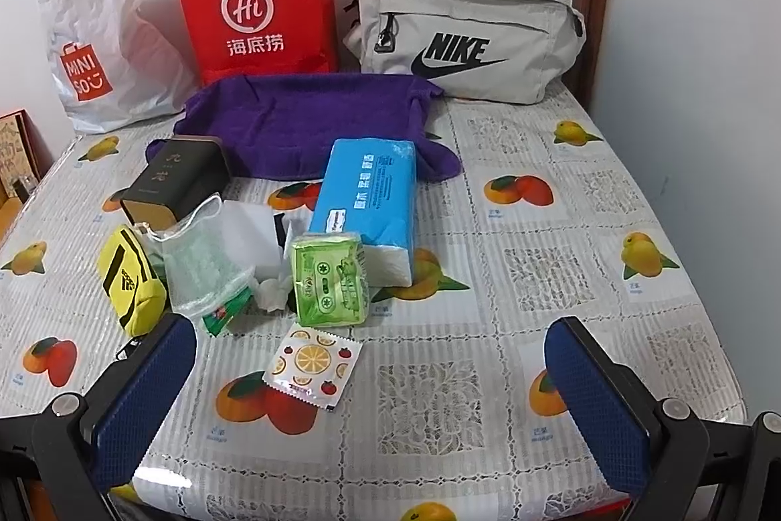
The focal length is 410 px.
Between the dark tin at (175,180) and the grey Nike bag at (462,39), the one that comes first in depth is the dark tin.
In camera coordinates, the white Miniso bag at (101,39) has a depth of 48.8 cm.
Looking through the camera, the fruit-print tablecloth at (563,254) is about 38.4 cm away.
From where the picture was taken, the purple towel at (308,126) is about 57.0 cm away.
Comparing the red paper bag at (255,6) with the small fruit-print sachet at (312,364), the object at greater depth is the red paper bag.
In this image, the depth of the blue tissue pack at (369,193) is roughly 37.4 cm.
